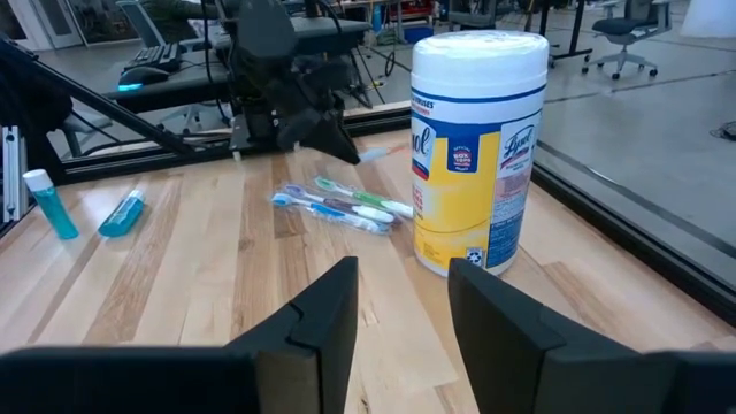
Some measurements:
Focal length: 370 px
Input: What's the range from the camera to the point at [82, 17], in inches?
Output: roughly 184.1in
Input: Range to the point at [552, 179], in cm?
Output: roughly 49.2cm
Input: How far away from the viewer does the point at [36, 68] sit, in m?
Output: roughly 0.553m
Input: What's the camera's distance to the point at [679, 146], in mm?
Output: roughly 2532mm
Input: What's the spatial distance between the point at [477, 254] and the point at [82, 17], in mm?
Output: roughly 6199mm
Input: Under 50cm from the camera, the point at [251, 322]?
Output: yes
